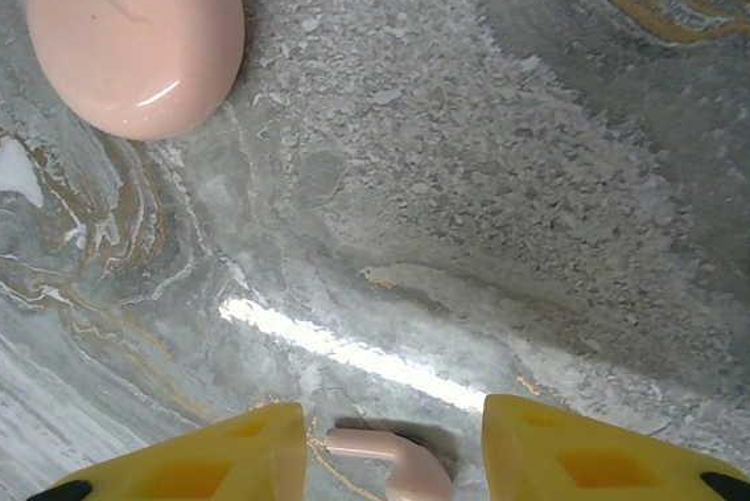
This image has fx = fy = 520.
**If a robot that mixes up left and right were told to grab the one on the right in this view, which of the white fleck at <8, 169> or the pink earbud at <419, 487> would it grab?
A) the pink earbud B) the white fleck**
B)

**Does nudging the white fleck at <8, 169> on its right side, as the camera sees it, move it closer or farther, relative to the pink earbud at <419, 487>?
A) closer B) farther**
B)

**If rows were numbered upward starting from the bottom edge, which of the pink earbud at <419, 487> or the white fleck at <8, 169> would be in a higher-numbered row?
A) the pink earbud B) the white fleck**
B)

